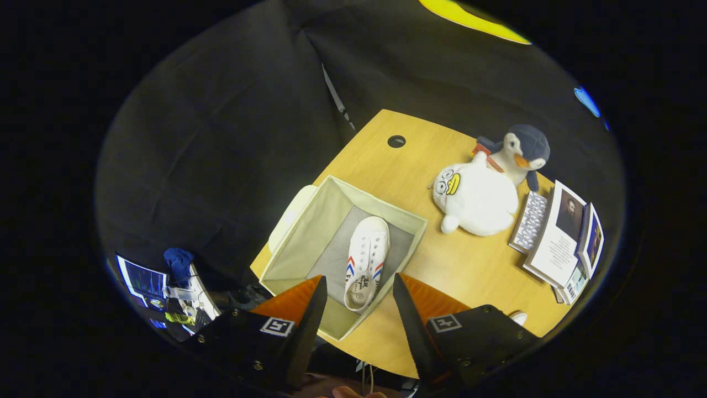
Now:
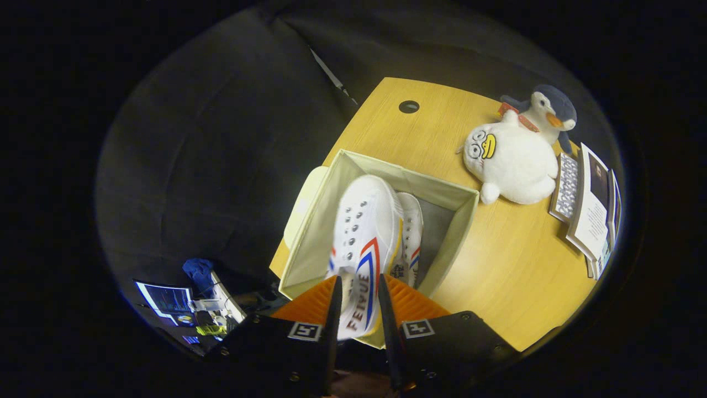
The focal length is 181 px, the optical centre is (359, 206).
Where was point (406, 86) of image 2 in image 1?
[398, 121]
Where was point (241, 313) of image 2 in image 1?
[213, 307]
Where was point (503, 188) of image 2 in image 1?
[462, 220]
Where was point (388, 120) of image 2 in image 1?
[375, 152]
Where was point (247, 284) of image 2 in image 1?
[222, 282]
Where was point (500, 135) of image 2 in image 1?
[465, 174]
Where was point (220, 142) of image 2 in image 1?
[225, 145]
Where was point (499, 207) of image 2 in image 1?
[458, 237]
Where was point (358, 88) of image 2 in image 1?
[359, 113]
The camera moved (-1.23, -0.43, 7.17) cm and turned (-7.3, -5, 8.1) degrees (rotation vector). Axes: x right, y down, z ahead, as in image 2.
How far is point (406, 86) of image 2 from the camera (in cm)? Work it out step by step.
Match in image 1: (398, 121)
Lens distortion: too large to triangulate
Depth by eye ≈ 45.3 cm
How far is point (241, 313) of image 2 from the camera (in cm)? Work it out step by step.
Match in image 1: (213, 307)
Lens distortion: too large to triangulate
Depth by eye ≈ 52.2 cm
